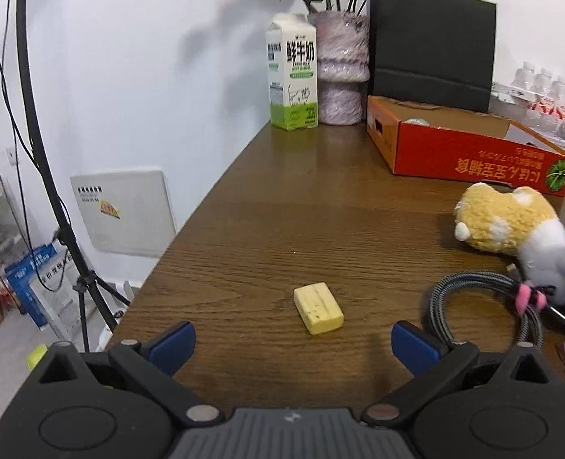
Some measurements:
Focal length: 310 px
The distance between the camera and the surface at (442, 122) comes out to 0.53 metres.
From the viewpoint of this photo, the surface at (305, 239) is 0.26 metres away.
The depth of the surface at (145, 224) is 0.97 metres.
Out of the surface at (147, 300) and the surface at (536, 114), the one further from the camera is the surface at (536, 114).
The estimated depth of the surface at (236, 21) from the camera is 0.61 metres.
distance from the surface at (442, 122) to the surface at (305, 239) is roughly 0.46 metres
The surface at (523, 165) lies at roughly 0.33 metres from the camera.
